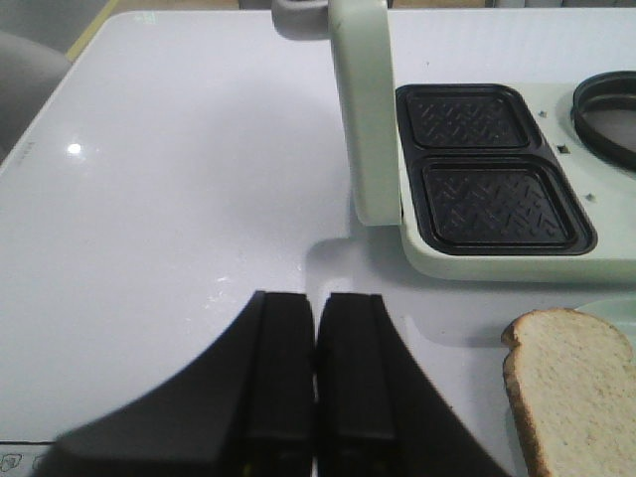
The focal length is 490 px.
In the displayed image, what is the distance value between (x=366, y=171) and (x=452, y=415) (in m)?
0.243

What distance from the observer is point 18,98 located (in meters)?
0.668

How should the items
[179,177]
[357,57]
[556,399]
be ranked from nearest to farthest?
[357,57] → [556,399] → [179,177]

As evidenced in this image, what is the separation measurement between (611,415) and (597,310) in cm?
9.4

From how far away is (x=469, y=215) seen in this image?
0.410 metres

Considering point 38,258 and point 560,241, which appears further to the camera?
point 38,258

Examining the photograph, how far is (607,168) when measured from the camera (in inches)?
17.47

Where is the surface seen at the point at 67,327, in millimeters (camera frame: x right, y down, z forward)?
(-203, 90, 397)

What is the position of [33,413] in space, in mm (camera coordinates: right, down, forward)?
(-202, 139, 346)

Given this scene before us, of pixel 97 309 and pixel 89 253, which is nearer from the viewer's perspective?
pixel 97 309

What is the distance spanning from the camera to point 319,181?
0.524 meters

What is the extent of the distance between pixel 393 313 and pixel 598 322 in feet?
0.494

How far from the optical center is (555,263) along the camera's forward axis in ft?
1.220

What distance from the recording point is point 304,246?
0.456m

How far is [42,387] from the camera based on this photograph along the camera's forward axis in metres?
0.360

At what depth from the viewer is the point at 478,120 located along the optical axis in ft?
1.659

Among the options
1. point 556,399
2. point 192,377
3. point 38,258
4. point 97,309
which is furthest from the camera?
point 38,258

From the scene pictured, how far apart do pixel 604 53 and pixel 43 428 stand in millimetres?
814

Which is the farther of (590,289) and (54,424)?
(590,289)

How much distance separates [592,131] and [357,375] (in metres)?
0.459

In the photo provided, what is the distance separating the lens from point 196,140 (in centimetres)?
57.7

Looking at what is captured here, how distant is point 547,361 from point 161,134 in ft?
1.537

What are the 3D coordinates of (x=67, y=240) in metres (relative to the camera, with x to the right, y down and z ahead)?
(-0.238, 0.023, 0.464)
